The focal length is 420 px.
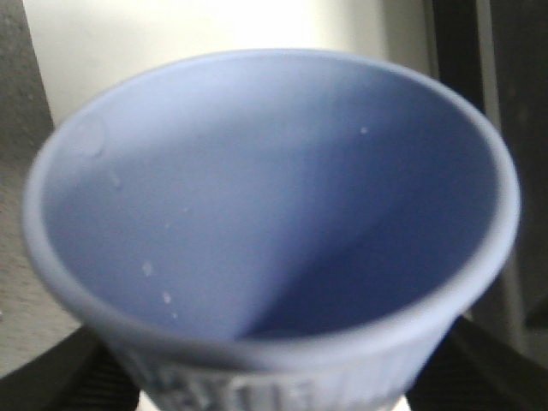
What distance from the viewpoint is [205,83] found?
0.362 feet

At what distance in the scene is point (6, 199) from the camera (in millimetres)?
309

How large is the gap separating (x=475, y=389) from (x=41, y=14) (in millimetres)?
405

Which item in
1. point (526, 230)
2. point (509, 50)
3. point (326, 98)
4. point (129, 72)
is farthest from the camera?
point (129, 72)

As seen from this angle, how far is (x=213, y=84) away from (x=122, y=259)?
5.0cm

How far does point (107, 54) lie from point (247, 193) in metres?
0.27

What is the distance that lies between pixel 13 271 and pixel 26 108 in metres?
0.13

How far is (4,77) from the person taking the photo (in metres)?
0.32

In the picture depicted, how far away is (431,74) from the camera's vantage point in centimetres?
29.1

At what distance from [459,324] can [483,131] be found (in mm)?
39

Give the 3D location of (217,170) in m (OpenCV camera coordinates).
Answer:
(-0.018, -0.008, 0.125)

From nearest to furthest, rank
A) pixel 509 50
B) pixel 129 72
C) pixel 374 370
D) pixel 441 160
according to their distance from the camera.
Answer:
pixel 374 370, pixel 441 160, pixel 509 50, pixel 129 72

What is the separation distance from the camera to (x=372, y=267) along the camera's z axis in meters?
0.13

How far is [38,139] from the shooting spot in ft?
1.13

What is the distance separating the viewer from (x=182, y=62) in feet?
0.35

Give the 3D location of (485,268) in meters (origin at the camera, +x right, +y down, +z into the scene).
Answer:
(0.030, 0.010, 0.060)

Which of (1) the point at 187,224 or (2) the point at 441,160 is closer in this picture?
(2) the point at 441,160

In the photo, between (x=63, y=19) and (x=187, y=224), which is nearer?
(x=187, y=224)

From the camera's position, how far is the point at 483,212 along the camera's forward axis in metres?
0.08

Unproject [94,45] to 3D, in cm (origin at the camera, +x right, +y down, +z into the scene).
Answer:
(-14.9, -12.3, 34.6)

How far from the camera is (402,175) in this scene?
0.11 metres

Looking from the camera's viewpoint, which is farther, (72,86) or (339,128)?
(72,86)
